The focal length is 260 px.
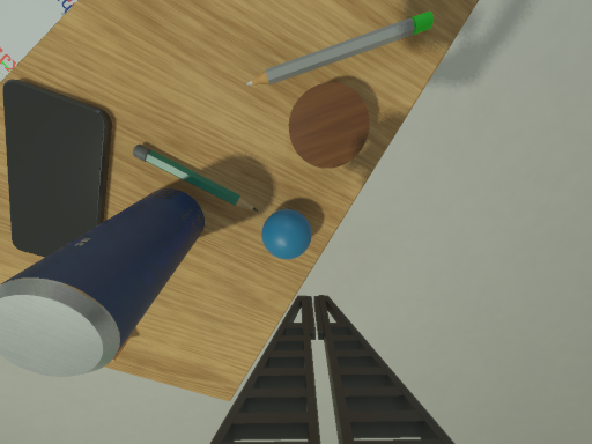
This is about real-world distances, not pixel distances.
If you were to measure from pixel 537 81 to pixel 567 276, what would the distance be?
956 mm

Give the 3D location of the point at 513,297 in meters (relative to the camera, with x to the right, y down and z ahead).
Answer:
(1.092, 0.379, 1.288)

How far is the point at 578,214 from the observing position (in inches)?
43.90

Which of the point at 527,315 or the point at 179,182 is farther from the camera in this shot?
the point at 527,315

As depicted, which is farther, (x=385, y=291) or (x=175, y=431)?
(x=175, y=431)

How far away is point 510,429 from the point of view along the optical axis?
174.2cm

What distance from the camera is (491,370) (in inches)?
59.03

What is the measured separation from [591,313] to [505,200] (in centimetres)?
91.9

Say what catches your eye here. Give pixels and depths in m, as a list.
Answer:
- cylinder [328,125]: 0.173 m
- can [96,287]: 0.107 m
- ball [287,234]: 0.194 m
- pencil [190,177]: 0.204 m
- phone [53,165]: 0.199 m

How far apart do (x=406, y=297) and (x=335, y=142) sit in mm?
1279

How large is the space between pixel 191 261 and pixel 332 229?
5.43 inches

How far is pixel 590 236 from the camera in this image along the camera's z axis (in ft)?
3.808

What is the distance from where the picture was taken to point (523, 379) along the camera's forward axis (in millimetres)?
1541

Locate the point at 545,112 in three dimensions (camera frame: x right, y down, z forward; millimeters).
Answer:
(917, -402, 946)

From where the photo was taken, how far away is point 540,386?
1572 millimetres

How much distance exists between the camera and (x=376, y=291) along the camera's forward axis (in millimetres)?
1247

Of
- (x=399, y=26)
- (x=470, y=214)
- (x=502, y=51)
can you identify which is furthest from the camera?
(x=470, y=214)

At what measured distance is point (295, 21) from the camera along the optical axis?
175mm
